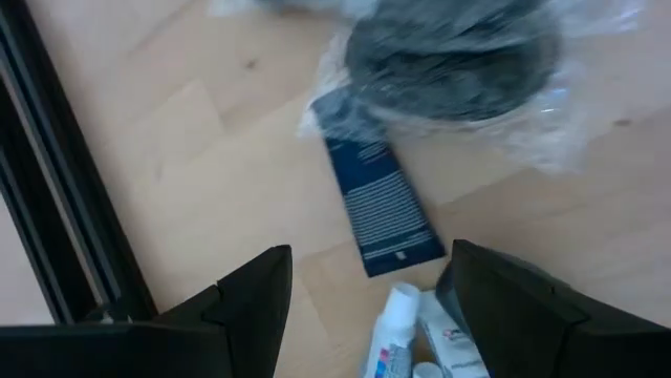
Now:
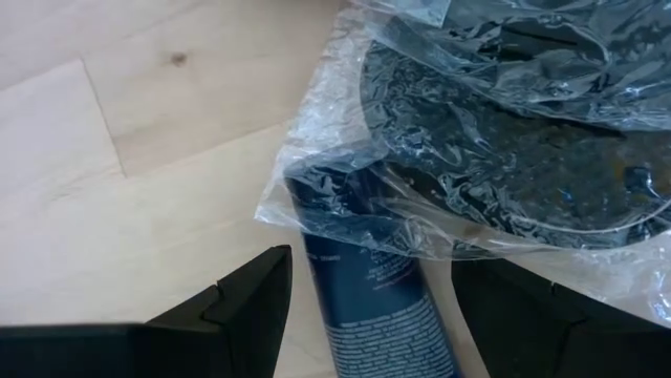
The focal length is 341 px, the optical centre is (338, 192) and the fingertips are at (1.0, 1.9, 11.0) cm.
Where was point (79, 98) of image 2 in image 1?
[200, 96]
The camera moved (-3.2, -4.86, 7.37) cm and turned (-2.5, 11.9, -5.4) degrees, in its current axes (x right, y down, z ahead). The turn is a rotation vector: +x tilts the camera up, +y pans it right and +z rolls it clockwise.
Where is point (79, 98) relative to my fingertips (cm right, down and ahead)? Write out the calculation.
Match in image 1: (200, 96)
Lens distortion: small
Without the rotation = (200, 96) rotated by (2.5, -11.9, 5.4) degrees = (118, 50)
Parallax in y = 50 - 98 = -48 px
Pixels from centre = 50 - 192 = -142 px
Depth = (focal length * move down - pixels from centre * move ahead) / parallax = (341 * (-4.86) - (-142) * 7.37) / (-48) = (-1657.26 - (-1046.54)) / (-48) = -610.72 / (-48) = 12.7 cm
Right of the camera: about -9.8 cm
Down from the camera: about -3.6 cm
From the fingertips = (right, down, depth) - fingertips = (-9.8, -3.6, 12.7) - (1.0, 1.9, 11.0) = (-10.8, -5.5, 1.7) cm
Would the fingertips close on that exact spot? no
